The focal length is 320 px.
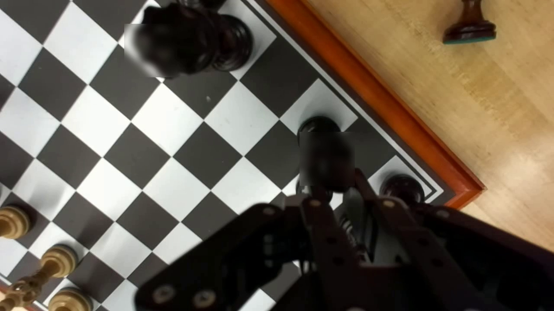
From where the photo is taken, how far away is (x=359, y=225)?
0.145 meters

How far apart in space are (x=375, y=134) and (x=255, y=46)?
105mm

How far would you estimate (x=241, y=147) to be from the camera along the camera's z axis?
0.782ft

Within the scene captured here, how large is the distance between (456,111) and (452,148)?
0.030 metres

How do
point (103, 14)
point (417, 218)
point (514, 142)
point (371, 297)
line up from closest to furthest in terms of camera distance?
point (371, 297), point (417, 218), point (103, 14), point (514, 142)

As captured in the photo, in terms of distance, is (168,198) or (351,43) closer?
(351,43)

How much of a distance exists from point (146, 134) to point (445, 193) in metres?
0.231

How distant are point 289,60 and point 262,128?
0.052m

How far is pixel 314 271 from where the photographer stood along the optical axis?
8.6 cm

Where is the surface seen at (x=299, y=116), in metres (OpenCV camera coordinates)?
(0.016, -0.028, 0.229)

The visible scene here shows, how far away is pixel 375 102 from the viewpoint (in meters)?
0.225

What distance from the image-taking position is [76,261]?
27.7 cm

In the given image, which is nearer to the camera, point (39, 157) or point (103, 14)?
point (103, 14)

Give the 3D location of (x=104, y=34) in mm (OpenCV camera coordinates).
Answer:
(-120, -85, 221)

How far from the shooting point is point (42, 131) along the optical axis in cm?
24.6

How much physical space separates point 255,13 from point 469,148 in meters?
0.191

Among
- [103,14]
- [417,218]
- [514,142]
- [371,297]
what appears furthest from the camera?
[514,142]

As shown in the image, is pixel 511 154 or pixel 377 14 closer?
pixel 377 14

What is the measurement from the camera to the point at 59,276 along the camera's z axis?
0.267 metres

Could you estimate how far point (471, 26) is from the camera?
7.81 inches

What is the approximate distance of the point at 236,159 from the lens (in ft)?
0.793

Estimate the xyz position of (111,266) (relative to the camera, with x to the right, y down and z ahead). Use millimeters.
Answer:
(-145, 97, 278)

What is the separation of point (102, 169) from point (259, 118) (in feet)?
0.435
